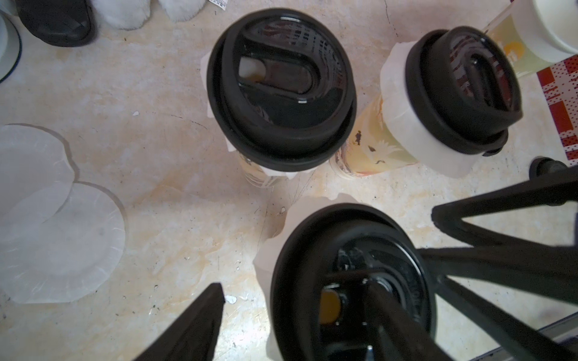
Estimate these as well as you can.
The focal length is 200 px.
Input: Tell me the end-effector-frame translation to the black lid at (350,281). In inches, please.
Output: right: 1.0, then up: 0.4, then back: 0.1
